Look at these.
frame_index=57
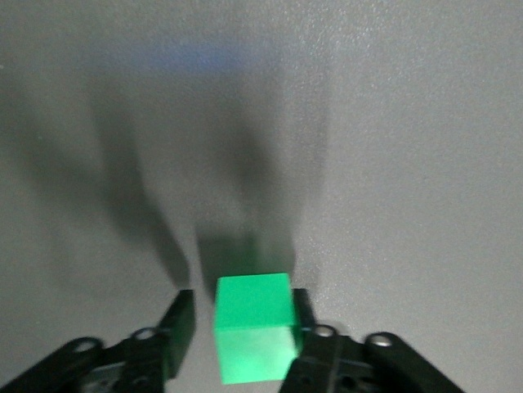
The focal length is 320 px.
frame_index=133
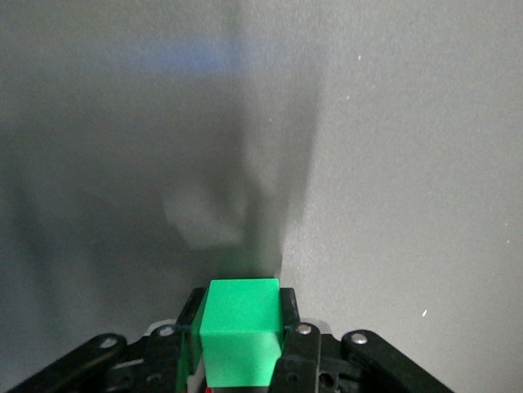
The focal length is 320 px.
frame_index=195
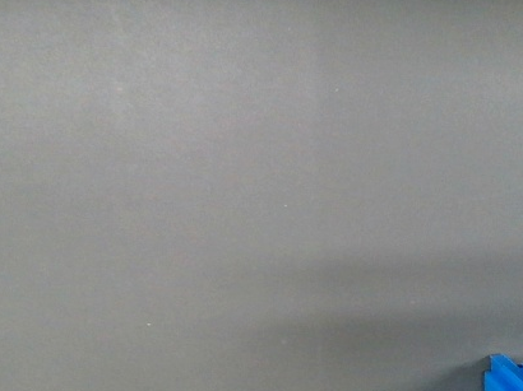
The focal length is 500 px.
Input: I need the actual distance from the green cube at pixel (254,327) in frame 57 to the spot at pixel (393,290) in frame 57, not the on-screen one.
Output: Approximately 77 mm
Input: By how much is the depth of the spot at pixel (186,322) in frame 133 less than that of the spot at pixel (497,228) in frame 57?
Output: 22 mm
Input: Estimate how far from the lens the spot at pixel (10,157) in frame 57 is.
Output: Approximately 124 mm
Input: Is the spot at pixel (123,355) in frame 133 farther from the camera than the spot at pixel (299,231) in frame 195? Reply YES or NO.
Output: NO
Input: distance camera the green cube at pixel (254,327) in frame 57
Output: Approximately 132 mm
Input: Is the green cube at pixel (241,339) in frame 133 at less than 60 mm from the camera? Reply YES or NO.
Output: NO
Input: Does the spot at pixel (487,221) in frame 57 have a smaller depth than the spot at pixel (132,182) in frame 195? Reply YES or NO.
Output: YES
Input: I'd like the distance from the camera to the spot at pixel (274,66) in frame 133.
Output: Approximately 122 mm
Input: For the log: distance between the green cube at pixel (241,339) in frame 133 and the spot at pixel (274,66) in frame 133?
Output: Approximately 109 mm
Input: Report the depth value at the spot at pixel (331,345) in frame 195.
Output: Approximately 567 mm
